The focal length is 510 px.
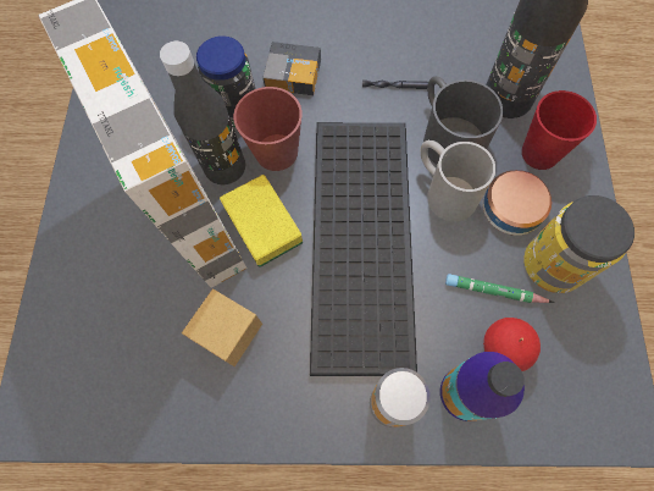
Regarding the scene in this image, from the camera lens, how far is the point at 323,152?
0.718 m

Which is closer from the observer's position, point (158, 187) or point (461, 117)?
point (158, 187)

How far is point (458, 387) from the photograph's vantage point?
0.516 m

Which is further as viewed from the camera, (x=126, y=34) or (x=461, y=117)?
(x=126, y=34)

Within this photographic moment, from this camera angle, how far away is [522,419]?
601 mm

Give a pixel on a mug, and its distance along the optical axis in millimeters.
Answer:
(461, 172), 697 millimeters

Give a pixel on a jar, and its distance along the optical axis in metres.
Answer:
(578,243), 0.537 metres

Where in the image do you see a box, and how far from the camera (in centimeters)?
[222, 327], 59.8 centimeters

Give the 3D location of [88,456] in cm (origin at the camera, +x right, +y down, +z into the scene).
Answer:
(-27.7, 24.4, 60.5)

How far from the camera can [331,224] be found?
26.75 inches

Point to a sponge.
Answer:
[261, 220]

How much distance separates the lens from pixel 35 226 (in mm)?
1456

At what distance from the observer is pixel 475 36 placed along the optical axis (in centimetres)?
80.4

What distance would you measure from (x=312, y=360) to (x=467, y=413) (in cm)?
19.1

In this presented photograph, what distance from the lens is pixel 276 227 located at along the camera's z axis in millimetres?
664

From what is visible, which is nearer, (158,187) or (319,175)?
(158,187)

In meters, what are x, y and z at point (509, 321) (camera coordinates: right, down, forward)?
(0.214, 0.090, 0.592)

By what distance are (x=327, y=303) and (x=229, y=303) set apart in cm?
12.0

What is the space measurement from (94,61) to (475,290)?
492mm

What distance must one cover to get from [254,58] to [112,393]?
1.720ft

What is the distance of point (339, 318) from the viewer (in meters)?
0.635
